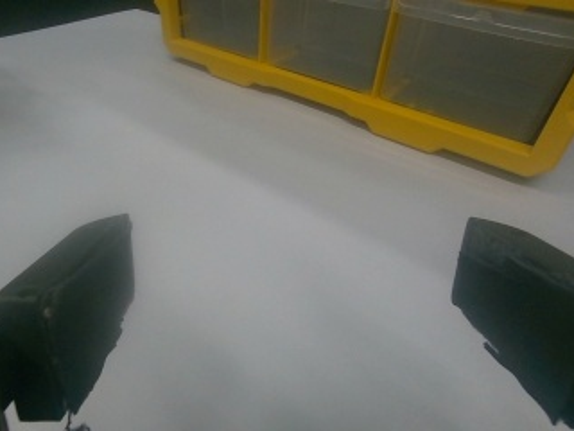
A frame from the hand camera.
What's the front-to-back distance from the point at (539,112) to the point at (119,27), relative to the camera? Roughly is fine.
Roughly 262 mm.
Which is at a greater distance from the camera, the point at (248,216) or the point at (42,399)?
That's the point at (248,216).
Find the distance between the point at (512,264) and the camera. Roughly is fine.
78 mm.
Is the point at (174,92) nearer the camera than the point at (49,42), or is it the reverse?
The point at (174,92) is closer.
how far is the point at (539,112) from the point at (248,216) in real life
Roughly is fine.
The distance is about 204 mm.
